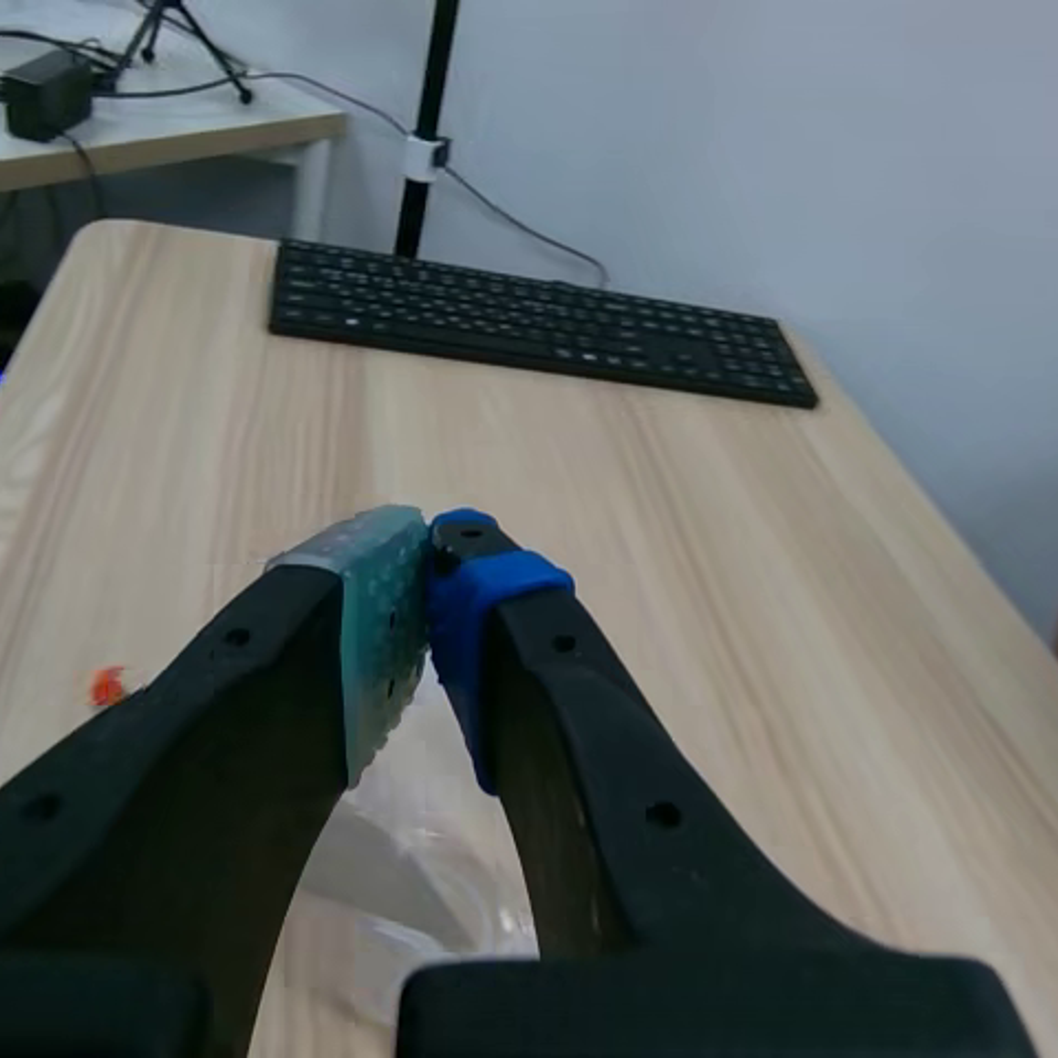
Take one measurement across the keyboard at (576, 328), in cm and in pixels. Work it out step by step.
Physical span ≈ 40.5 cm
Opposite edges: (273, 286), (797, 359)
Span in pixels = √((797 − 273)² + (359 − 286)²) = 529 px
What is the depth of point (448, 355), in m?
0.594
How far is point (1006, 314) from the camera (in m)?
0.666
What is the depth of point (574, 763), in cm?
7.3
